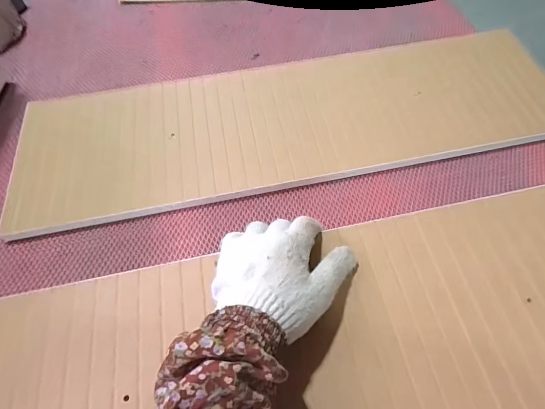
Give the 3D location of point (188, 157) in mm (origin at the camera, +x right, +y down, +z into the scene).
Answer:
(-109, -61, 486)

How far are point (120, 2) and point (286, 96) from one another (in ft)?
1.314

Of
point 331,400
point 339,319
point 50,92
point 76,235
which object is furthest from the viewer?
point 50,92

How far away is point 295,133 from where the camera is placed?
0.495 metres

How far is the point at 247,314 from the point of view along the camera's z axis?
261 millimetres

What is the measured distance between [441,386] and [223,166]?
1.118 ft

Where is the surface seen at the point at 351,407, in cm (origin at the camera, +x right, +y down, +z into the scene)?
(6.4, 16.3, 28.9)

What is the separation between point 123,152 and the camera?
1.633 ft

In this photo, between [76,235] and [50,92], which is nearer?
[76,235]

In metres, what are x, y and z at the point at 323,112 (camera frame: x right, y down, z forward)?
(0.073, -0.132, 0.514)

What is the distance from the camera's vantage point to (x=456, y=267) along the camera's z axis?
1.118 ft

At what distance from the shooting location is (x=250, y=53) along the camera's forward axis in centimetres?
60.5

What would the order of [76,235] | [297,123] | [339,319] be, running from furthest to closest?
[297,123] → [76,235] → [339,319]

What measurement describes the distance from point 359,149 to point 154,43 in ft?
1.360

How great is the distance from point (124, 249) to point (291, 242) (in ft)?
0.758

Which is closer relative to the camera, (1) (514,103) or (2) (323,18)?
(1) (514,103)

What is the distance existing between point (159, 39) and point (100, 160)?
0.281 meters

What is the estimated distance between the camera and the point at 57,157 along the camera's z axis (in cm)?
49.6

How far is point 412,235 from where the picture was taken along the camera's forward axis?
359 millimetres

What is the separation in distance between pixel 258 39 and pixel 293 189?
1.008 feet

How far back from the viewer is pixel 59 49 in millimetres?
636

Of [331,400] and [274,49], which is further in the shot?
[274,49]

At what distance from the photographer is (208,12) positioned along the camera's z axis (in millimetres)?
678
